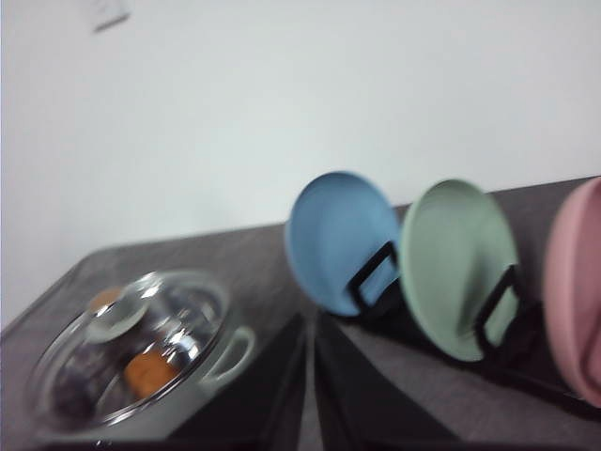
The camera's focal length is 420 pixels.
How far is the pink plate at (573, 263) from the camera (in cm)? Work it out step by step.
Real span ≈ 15.7 cm
Edge pixels: (572, 193), (572, 387)
Apparent span = 387 - 193 = 194 px
Depth = focal length * real span / apparent span = 420 * 15.7 / 194 = 34.0 cm
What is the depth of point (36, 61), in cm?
88.3
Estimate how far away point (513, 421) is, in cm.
41.3
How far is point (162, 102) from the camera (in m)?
0.853
